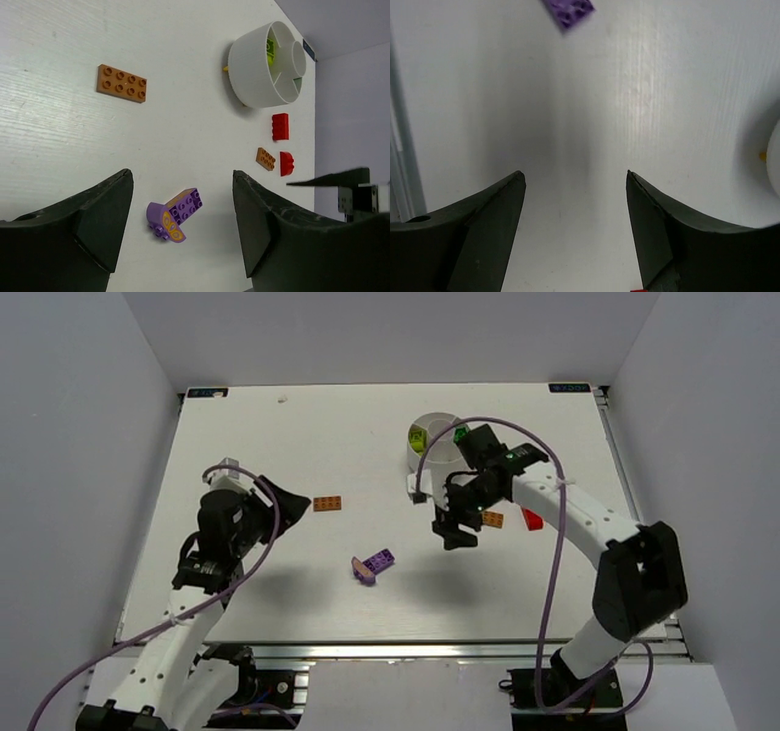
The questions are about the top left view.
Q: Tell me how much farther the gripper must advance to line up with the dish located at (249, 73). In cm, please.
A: 27.5 centimetres
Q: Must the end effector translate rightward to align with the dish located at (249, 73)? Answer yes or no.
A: Yes
